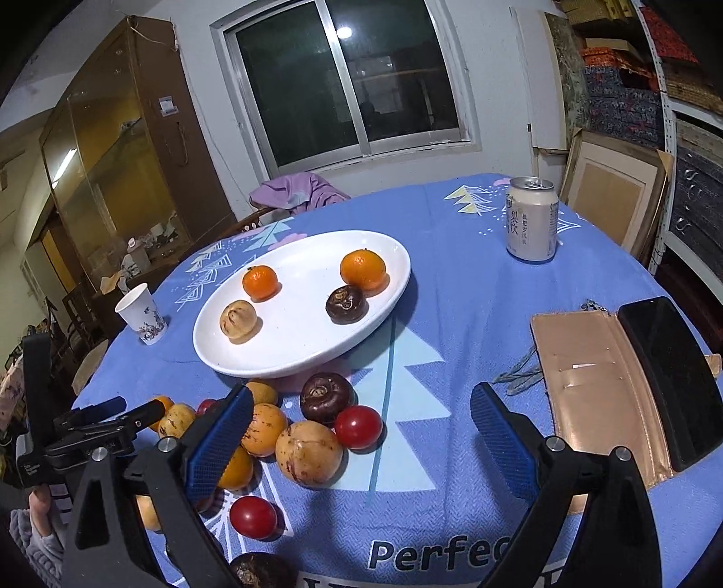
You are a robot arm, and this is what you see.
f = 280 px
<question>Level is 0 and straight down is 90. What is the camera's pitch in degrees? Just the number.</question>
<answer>34</answer>
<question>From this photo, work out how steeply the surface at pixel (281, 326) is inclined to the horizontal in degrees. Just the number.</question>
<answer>1</answer>
